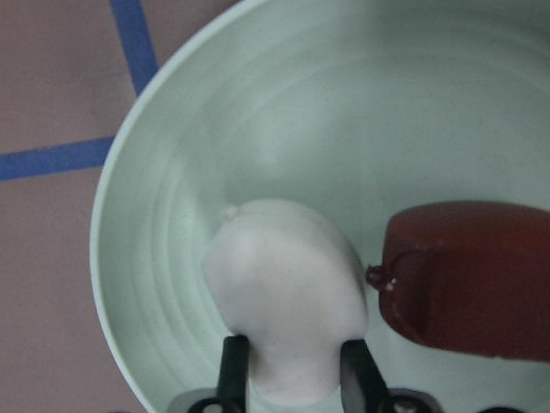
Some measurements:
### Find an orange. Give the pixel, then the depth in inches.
Not in frame.

